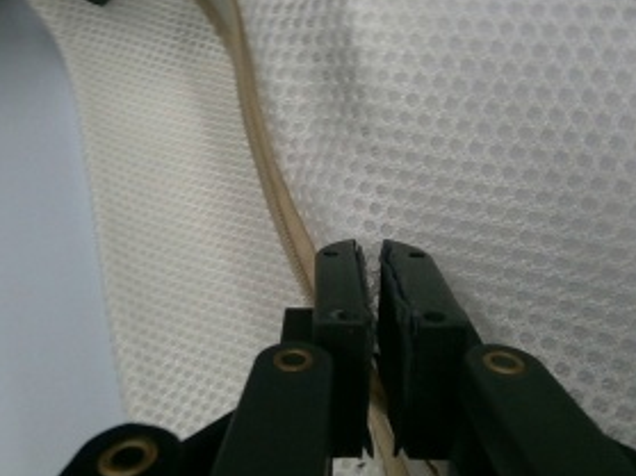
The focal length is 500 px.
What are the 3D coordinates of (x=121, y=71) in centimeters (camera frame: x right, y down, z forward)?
(-8.5, -7.3, 21.6)

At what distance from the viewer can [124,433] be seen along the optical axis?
5.9 centimetres

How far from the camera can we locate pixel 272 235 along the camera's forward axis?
0.576 feet

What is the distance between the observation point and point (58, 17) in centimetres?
22.6

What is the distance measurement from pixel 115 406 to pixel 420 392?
0.434ft

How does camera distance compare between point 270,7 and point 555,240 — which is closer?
point 555,240

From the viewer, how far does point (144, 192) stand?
19.7 centimetres

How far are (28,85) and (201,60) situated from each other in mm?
103

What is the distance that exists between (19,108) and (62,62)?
0.03m

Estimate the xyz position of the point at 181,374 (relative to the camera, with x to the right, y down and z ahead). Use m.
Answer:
(-0.047, 0.047, 0.169)

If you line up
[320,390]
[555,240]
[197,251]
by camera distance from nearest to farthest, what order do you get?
[320,390] → [555,240] → [197,251]

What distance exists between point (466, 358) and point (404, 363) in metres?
0.01

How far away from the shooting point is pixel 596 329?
113 mm

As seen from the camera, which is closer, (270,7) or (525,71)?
(525,71)

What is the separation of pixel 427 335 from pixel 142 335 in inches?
5.08

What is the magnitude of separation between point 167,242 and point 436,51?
11.6 cm

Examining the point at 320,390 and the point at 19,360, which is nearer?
the point at 320,390

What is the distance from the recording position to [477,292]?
12.6 centimetres

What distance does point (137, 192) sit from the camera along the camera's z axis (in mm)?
198

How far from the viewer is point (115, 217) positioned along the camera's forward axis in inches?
7.75

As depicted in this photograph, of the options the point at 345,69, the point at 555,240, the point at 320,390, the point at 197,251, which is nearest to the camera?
the point at 320,390

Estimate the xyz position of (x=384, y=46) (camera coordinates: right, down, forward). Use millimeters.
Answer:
(19, -55, 143)

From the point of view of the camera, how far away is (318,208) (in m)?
0.16
